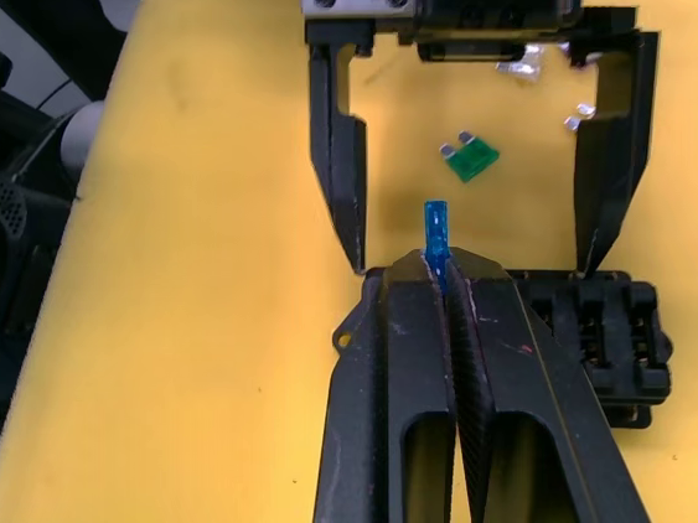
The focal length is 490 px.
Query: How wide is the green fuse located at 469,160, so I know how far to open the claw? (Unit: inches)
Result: roughly 0.7 inches
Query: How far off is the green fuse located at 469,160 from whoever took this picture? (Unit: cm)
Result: roughly 19.5 centimeters
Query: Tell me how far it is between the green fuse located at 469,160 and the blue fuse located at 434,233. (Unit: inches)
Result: roughly 3.9 inches
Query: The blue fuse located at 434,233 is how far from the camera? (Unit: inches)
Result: roughly 4.0 inches
